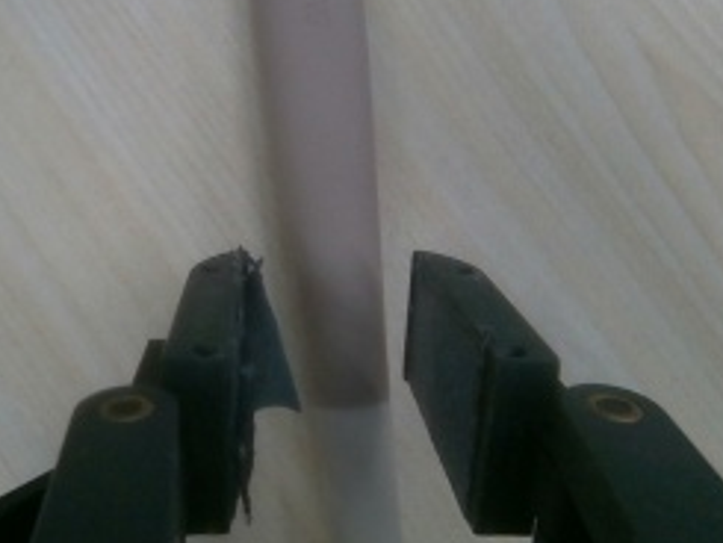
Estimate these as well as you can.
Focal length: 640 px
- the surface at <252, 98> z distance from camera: 14.0 cm
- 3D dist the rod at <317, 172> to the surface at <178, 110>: 3.4 cm
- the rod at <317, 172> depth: 13.3 cm
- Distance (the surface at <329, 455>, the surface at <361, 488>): 0.9 cm
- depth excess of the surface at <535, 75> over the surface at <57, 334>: 2.8 cm
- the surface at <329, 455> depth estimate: 13.1 cm
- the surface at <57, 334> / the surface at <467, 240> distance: 9.1 cm
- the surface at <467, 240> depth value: 14.7 cm
